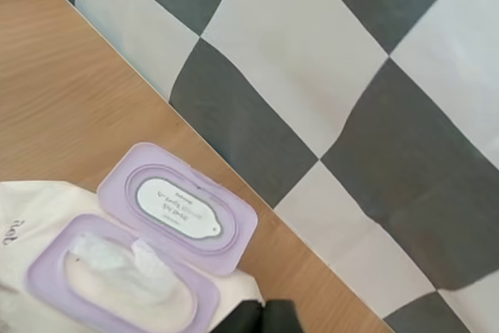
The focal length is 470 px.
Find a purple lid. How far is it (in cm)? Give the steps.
Location: (180, 210)
Opposite edges: (113, 167), (242, 251)
Span in the image = sqrt((242 - 113)**2 + (251 - 167)**2) = 154 px
Physical span ~ 11.1 cm
Depth = focal length * physical span / span in the image = 470 * 11.1 / 154 = 33.9 cm
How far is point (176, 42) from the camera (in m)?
0.431
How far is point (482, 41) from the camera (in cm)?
25.2
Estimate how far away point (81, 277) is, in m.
0.282
